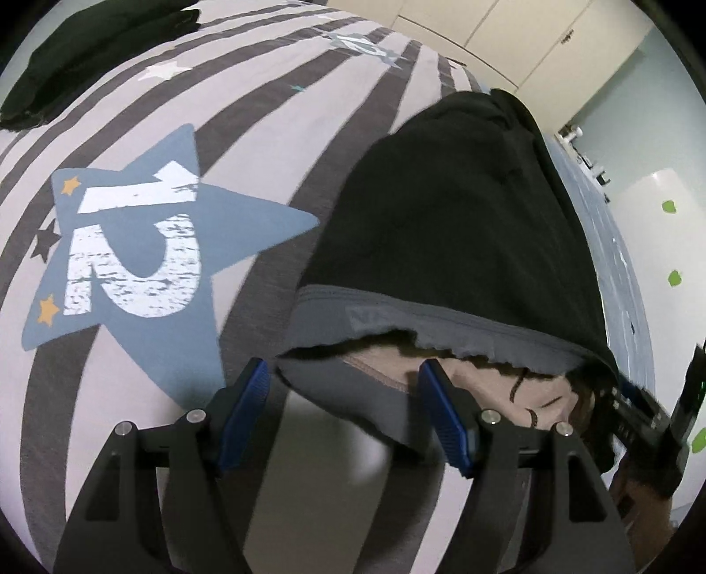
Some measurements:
How far does the spot at (488, 76) lie from the point of view of this shot? [cm]
=> 103.3
